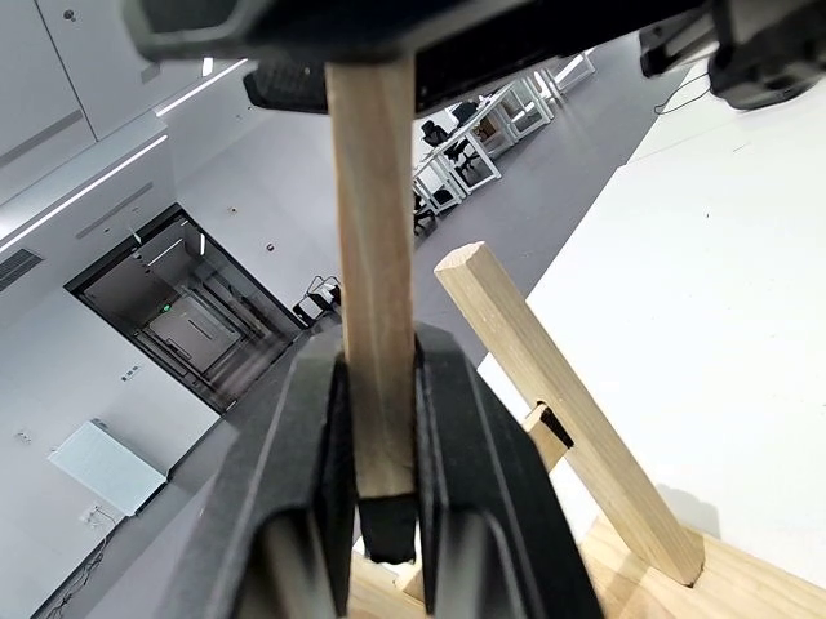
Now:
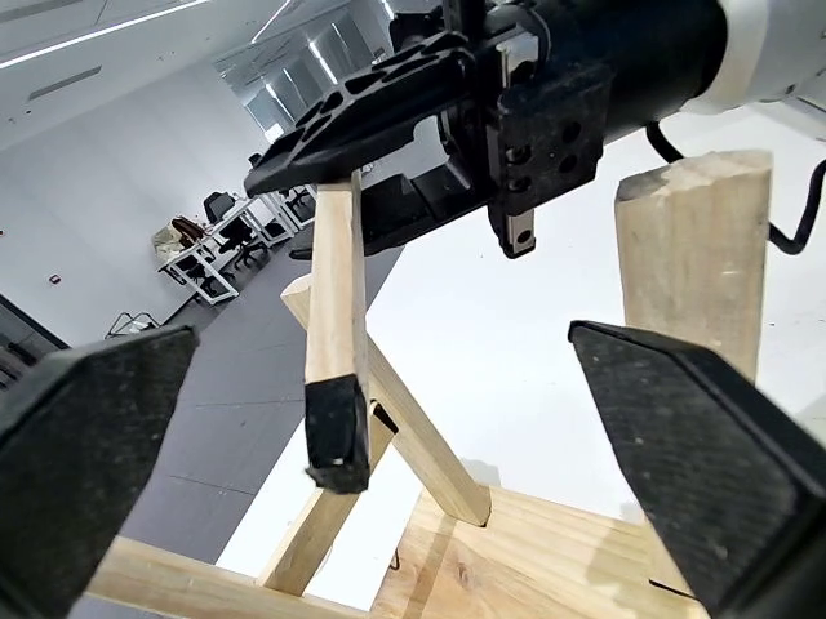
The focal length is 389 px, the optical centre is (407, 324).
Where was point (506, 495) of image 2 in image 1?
[731, 555]
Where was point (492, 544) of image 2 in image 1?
[700, 613]
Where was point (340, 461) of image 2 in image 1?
moved
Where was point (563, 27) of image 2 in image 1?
out of view
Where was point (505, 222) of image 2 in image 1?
moved
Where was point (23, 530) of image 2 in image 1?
on the gripper
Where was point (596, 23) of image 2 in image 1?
out of view
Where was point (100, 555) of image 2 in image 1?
on the gripper
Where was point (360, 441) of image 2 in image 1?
moved
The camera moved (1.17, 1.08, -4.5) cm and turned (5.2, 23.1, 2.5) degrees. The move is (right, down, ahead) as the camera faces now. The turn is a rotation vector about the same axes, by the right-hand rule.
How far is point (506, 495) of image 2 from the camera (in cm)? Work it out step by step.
Same point in image 1: (731, 555)
Lens distortion: small
Corrected for the turn = (731, 555) rotated by (-5.2, -23.1, -2.5) degrees = (541, 541)
Disparity in y = 541 - 495 = 46 px
Pixels from centre = 541 - 324 = 217 px
Depth = (focal length * move down - pixels from centre * move ahead) / disparity = (389 * 1.08 - 217 * (-4.5)) / 46 = (420.12 - (-976.5)) / 46 = 1396.62 / 46 = 30.4 cm
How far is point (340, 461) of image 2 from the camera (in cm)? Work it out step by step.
Same point in image 1: it moved, so can't triangulate
Estimated depth ~ 7.6 cm
